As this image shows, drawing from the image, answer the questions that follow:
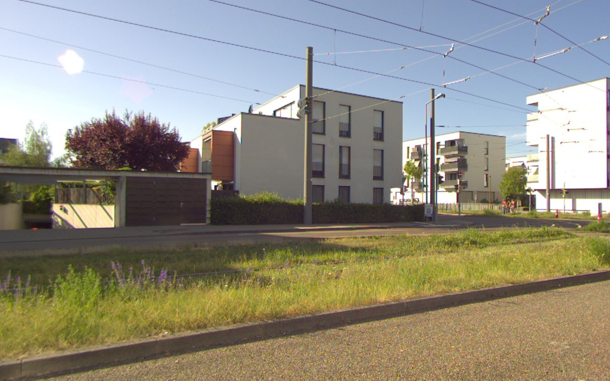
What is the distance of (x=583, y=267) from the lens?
7.67m

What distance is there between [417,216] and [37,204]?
31.7m

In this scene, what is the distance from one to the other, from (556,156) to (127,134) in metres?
54.8

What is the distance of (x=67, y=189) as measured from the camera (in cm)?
2878

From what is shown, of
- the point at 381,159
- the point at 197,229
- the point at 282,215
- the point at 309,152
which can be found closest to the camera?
the point at 197,229

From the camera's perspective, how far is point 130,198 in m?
20.5

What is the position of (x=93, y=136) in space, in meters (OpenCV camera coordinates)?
(-13.98, -3.44, 28.41)

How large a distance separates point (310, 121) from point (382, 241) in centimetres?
1841

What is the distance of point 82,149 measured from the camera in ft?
99.7

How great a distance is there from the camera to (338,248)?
1121 cm

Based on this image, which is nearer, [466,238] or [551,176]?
[466,238]

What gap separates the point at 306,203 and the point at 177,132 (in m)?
10.7

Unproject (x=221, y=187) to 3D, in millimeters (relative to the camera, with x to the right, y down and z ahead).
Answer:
(-5156, -192, 26377)

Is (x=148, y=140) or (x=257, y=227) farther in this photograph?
(x=148, y=140)

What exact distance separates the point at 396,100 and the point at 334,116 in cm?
637

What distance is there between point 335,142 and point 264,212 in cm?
962

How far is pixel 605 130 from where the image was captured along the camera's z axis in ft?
170

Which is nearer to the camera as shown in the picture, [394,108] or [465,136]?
[394,108]

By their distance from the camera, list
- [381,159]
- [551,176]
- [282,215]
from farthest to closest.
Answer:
1. [551,176]
2. [381,159]
3. [282,215]

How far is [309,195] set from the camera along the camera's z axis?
80.7 feet

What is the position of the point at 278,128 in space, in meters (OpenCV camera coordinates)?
(-1.73, -3.97, 28.33)

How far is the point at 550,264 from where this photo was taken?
769 cm

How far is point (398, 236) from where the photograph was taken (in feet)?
49.5
